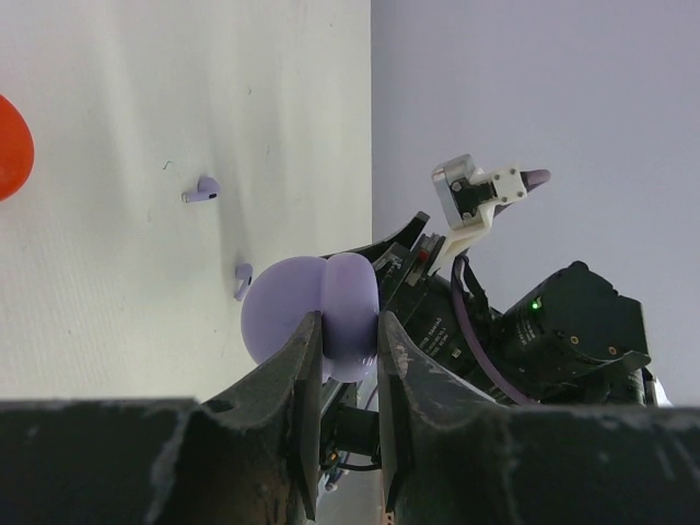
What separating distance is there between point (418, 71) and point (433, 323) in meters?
0.584

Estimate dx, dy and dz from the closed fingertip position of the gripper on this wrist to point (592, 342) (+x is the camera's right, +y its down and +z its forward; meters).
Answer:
(0.127, 0.024, 0.074)

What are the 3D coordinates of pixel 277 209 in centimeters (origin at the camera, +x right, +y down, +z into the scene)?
(-8.0, -5.3, 43.2)

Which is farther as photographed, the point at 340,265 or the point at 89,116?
the point at 89,116

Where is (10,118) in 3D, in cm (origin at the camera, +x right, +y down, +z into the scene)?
(-14.0, -5.8, 17.1)

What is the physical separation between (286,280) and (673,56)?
746 mm

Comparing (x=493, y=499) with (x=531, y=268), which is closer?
(x=493, y=499)

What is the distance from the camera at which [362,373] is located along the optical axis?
150 mm

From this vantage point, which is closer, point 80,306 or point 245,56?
point 80,306

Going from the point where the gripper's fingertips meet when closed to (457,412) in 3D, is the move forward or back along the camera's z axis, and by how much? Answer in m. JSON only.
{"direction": "back", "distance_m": 0.081}

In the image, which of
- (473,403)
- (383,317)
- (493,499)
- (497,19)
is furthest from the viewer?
(497,19)

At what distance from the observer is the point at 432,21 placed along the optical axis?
2.319 feet

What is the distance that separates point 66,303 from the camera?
0.719 feet

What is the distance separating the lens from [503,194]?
0.259 meters

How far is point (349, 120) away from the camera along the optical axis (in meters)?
0.623

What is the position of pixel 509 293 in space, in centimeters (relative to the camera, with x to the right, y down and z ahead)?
(28.6, 6.0, 80.0)

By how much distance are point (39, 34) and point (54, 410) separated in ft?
0.778

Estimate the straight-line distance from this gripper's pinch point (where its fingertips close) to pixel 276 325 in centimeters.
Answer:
2.8

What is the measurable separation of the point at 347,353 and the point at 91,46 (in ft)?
0.704

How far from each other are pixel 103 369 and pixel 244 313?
139 millimetres

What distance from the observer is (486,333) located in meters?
0.288

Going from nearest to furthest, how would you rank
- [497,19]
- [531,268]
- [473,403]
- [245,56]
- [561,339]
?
[473,403] → [561,339] → [245,56] → [497,19] → [531,268]

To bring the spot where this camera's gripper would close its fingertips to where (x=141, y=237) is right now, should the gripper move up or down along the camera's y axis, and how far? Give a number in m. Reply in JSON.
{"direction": "up", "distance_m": 0.034}

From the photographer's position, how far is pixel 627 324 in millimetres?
229

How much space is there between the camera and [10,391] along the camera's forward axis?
196 millimetres

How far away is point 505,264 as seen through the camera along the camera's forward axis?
788mm

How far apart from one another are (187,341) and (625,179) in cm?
70.4
